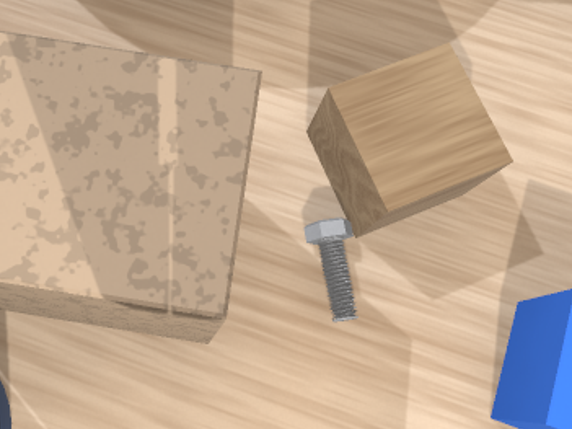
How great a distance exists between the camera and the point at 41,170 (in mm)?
136

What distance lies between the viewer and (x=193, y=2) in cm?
24.7

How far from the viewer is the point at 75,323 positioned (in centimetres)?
21.9

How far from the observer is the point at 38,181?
13.6 centimetres

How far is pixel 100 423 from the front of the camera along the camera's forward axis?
8.44 inches

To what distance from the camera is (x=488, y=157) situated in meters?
0.21

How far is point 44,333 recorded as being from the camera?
8.56 inches

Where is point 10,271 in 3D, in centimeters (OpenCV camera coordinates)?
(-5.0, 1.1, 13.2)

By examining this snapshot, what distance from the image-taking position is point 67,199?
0.446 ft

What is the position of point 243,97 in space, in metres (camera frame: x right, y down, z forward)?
(-0.009, -0.023, 0.145)
